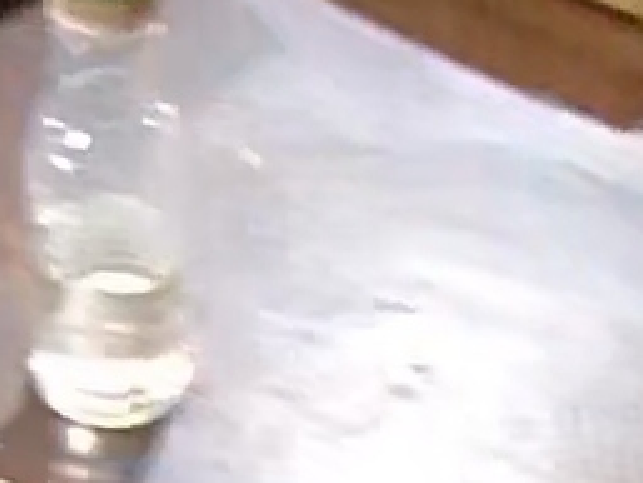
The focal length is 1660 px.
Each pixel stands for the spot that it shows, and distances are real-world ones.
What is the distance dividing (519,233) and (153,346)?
0.644 ft

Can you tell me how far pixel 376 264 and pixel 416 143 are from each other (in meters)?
0.093

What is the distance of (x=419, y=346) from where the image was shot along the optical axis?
2.400 ft

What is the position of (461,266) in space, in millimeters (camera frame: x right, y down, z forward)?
(62, 11, 765)

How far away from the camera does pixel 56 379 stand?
693 mm

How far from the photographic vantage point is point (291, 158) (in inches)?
32.34

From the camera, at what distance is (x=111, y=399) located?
69.4 cm

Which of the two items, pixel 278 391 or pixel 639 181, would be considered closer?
pixel 278 391

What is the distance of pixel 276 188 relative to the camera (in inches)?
31.84

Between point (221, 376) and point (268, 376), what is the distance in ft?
0.067

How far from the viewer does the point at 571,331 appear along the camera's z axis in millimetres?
740

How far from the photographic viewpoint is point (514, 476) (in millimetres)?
689

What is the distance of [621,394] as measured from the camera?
71.6 cm

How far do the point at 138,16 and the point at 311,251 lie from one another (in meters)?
0.219

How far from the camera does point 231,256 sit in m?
0.759

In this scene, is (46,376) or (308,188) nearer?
(46,376)

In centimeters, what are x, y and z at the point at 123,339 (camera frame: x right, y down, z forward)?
(-8.1, 4.0, 68.0)

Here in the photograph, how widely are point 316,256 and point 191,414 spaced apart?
0.108 m

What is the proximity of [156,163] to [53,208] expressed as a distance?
0.184 metres

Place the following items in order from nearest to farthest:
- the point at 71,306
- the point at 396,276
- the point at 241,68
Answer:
the point at 71,306 → the point at 396,276 → the point at 241,68

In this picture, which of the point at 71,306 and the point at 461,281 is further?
the point at 461,281

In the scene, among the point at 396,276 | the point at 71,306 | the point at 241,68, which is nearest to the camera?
the point at 71,306

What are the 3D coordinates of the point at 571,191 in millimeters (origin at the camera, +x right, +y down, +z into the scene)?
(119, -24, 819)
